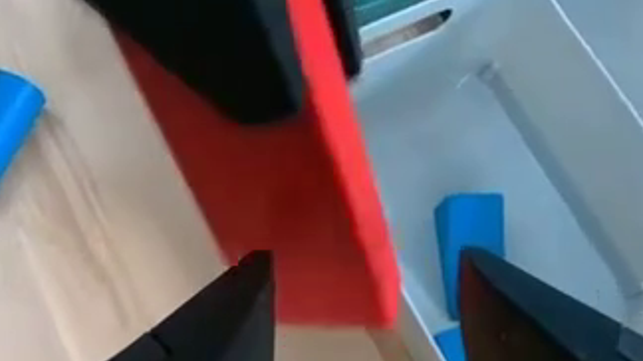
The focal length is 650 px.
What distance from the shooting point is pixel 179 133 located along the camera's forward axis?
0.11 metres

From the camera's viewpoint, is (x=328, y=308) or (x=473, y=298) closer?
(x=473, y=298)

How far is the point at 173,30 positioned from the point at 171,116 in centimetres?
2.4

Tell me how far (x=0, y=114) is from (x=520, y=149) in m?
0.28

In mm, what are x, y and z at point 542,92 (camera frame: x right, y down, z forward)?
(121, -48, 351)

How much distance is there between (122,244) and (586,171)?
249 mm

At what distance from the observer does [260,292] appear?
8.8cm

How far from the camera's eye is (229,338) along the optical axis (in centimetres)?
7.3

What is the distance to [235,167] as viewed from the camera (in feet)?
0.37

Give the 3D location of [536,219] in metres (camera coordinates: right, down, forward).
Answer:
(0.122, 0.022, 0.367)

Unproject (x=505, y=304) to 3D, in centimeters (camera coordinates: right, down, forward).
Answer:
(2.4, 1.6, 8.4)

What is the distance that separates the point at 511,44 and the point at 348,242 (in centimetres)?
27.0

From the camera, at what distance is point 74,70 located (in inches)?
13.95

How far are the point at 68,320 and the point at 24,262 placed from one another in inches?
1.44

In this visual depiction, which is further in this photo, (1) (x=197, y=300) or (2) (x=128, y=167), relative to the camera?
(2) (x=128, y=167)

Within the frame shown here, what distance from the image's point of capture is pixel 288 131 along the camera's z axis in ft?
0.34

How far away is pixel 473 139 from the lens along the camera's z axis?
0.38m

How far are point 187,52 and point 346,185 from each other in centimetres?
3.8

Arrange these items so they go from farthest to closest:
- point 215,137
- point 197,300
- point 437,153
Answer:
point 437,153
point 215,137
point 197,300

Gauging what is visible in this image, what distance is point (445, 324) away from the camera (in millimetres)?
340

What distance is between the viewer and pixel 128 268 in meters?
0.32

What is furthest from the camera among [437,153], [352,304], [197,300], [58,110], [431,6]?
[437,153]
